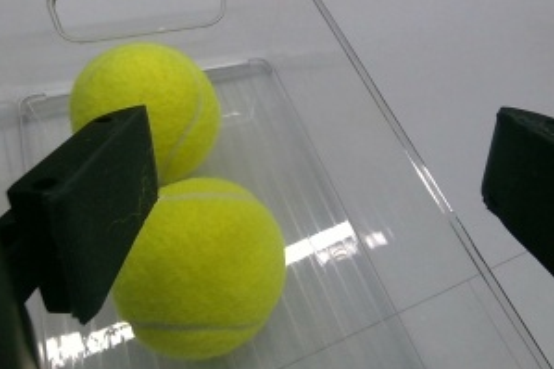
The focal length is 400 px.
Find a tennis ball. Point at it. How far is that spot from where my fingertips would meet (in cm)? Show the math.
Where the fingertips would meet: pixel (312, 145), depth ≈ 10.8 cm
Tennis ball: pixel (202, 271), depth ≈ 13.8 cm
Forward = object depth − fingertip depth = 13.8 − 10.8 = 3.0 cm
Right of the fingertips ≈ -3.6 cm
Down from the fingertips ≈ 4.2 cm
Straight-line distance = √(forward² + right² + down²) = √(3.0² + (-3.6)² + 4.2²) = 6.3 cm
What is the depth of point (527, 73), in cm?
32.3
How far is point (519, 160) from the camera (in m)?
0.086
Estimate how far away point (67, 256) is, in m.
0.067
